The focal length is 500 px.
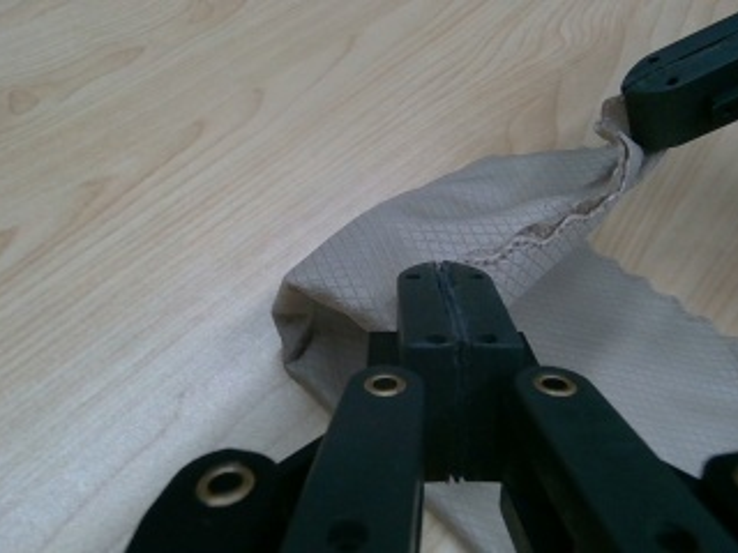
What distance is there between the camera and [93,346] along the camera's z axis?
0.17 metres

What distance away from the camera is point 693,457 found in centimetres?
16.2

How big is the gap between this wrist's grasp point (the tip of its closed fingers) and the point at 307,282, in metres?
0.03

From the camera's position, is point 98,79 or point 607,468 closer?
point 607,468

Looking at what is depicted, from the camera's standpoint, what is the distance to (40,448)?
0.484 ft

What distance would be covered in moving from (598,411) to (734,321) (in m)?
0.18

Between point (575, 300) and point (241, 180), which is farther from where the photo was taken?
point (241, 180)

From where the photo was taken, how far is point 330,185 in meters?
0.21

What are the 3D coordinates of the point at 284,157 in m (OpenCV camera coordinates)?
(-0.036, -0.051, 0.215)

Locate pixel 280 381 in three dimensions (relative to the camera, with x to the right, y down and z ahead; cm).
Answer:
(-2.9, 3.4, 16.5)

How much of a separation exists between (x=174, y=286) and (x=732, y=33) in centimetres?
18.8

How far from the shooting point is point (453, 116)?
0.787 feet

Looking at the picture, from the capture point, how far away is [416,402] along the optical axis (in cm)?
6.6

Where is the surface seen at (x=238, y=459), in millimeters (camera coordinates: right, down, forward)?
(-16, 22, 62)

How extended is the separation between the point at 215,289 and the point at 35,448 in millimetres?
70

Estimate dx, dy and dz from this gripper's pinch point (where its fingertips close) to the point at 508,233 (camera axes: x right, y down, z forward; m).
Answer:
(0.023, -0.019, 0.021)

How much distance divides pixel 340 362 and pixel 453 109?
14.5cm

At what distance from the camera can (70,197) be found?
194 millimetres

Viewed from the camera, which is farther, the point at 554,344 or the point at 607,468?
the point at 554,344

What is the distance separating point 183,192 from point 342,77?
0.10 m

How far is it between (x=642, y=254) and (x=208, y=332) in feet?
0.58

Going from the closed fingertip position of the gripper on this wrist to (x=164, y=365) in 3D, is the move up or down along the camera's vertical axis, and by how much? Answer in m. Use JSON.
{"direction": "down", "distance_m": 0.021}

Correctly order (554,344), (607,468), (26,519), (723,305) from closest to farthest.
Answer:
(607,468) < (26,519) < (554,344) < (723,305)

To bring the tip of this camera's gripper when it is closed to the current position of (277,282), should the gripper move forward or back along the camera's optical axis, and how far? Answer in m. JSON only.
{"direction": "forward", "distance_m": 0.071}

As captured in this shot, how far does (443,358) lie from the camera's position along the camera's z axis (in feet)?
0.26

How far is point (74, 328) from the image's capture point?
16.7cm

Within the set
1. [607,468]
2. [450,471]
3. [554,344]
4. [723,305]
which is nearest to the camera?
[607,468]
